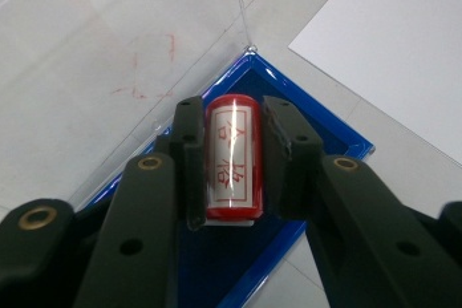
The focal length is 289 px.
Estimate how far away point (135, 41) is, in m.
0.18
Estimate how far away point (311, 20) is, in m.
0.18
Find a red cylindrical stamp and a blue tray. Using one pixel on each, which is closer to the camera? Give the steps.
Red cylindrical stamp: pixel (232, 154), depth: about 10.3 cm
Blue tray: pixel (328, 129), depth: about 14.8 cm
Compare the depths: 10.3 < 14.8
Closer: red cylindrical stamp
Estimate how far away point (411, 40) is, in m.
0.18
